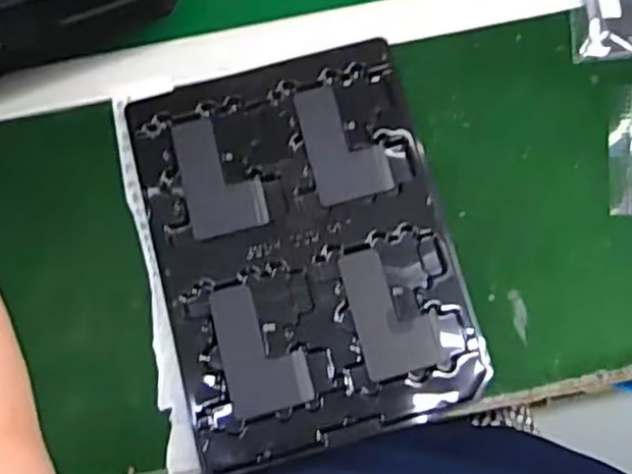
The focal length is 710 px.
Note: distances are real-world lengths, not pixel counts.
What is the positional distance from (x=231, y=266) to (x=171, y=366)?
0.09 meters

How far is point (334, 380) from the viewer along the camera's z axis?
51.3 centimetres

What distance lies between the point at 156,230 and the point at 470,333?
9.84 inches

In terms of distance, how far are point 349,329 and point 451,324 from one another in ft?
0.25

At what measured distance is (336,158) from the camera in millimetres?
551

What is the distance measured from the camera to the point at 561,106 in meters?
0.56

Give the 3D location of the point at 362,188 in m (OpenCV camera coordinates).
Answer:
(0.036, -0.038, 0.544)

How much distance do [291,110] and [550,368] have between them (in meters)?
0.28

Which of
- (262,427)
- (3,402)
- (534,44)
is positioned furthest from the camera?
(534,44)

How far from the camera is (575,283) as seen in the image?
21.04 inches

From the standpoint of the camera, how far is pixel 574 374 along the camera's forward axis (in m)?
0.51

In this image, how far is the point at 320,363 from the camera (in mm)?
518

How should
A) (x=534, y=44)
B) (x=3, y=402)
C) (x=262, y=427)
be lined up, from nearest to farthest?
(x=3, y=402) → (x=262, y=427) → (x=534, y=44)

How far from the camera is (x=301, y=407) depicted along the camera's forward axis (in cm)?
51.3

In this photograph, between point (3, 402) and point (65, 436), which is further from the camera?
point (65, 436)

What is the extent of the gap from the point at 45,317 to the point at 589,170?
42.8 centimetres

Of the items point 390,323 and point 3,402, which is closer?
point 3,402

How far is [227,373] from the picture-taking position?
524 mm

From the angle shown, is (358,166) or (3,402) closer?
(3,402)

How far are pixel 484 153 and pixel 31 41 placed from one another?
0.34 m

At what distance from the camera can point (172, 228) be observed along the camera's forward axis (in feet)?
1.81

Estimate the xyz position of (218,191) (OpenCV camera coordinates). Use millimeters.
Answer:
(-75, -35, 555)

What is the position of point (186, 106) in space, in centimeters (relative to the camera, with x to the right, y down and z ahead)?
(-10.3, -10.4, 57.4)
